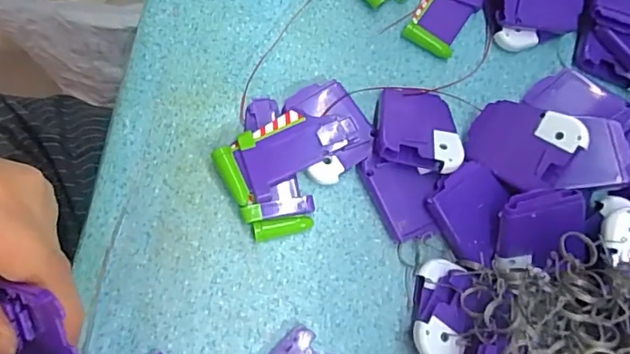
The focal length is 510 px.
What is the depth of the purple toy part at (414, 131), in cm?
33.5
